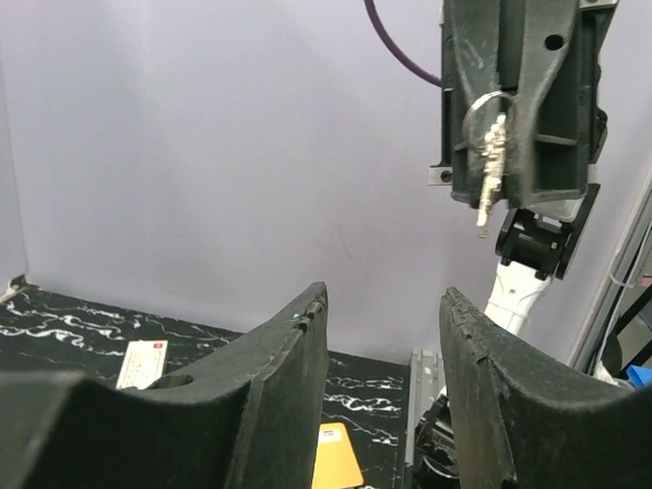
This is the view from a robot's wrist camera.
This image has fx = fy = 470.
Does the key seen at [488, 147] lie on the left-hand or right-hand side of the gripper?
Right
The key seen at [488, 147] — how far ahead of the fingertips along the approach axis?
~3 cm
